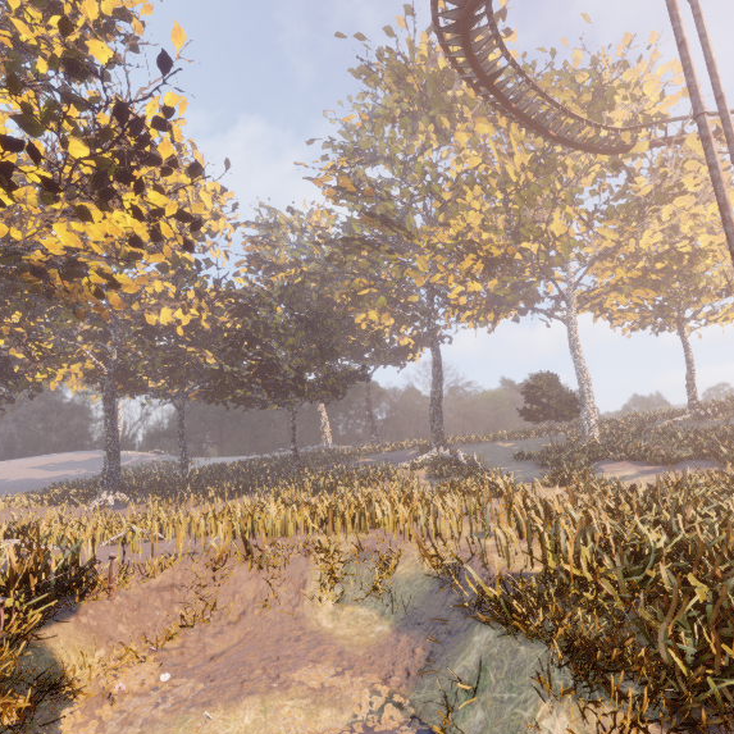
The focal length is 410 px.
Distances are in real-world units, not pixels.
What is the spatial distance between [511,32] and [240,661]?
157ft

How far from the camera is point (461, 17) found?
15498mm

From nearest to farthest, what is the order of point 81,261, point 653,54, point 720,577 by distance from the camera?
point 720,577 → point 81,261 → point 653,54

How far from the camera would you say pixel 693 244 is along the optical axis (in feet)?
100

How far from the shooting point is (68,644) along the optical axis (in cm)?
786

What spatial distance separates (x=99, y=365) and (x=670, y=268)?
52207mm

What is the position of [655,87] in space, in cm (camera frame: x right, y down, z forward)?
(2286, -2207, 3282)

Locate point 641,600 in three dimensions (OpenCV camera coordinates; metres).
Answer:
(4.33, 3.69, 6.28)

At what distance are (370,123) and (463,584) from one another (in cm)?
4115

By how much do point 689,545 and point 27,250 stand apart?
26.4 meters

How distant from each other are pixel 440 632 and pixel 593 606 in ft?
10.1

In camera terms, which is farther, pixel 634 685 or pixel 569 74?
pixel 569 74

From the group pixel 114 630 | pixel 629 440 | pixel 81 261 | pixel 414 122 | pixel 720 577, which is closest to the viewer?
pixel 720 577

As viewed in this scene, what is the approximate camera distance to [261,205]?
6356 centimetres

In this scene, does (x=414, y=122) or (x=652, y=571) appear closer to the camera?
(x=652, y=571)

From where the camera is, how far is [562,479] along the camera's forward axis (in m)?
20.4

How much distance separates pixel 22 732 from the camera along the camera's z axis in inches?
245

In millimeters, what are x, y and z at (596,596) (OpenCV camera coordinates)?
(3931, 3942, 6838)

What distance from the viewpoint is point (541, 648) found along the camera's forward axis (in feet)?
18.7

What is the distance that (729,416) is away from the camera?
32.2 metres

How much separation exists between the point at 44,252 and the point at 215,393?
1868 cm

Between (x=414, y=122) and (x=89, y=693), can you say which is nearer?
(x=89, y=693)

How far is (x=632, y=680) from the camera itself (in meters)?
5.09
